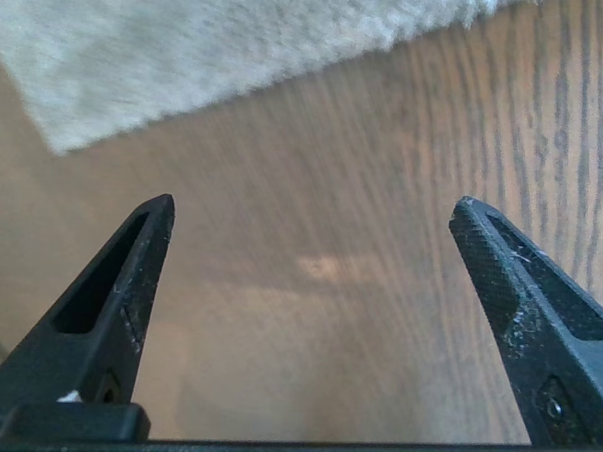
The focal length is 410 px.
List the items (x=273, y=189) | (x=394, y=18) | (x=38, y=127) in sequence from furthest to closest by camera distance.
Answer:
(x=38, y=127)
(x=273, y=189)
(x=394, y=18)

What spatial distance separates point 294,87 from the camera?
19.2 centimetres

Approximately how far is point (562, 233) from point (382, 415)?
0.621 feet

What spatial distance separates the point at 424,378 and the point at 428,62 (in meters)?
0.190

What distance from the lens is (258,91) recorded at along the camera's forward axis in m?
0.201

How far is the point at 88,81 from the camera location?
0.236 meters

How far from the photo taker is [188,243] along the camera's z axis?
0.289 meters

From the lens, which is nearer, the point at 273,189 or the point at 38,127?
the point at 273,189

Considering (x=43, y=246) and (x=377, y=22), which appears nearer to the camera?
(x=377, y=22)

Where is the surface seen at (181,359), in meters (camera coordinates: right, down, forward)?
(-0.116, 0.129, 0.384)

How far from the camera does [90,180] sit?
29.5cm

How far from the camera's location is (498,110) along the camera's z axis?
163 mm

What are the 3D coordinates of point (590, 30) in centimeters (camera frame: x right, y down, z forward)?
(9.6, -6.6, 13.9)

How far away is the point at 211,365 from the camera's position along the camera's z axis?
0.366m

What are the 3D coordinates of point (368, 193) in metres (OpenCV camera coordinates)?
(0.033, -0.017, 0.207)

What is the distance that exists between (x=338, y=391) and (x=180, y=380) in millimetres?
188

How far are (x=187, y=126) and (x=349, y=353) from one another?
0.182m

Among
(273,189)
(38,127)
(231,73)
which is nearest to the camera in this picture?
(231,73)

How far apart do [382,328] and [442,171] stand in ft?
0.367

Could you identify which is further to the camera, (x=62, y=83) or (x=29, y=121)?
(x=29, y=121)

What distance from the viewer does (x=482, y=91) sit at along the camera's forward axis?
162 millimetres

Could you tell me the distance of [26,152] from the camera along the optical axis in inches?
12.22

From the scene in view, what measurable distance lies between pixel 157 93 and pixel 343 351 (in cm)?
20.2
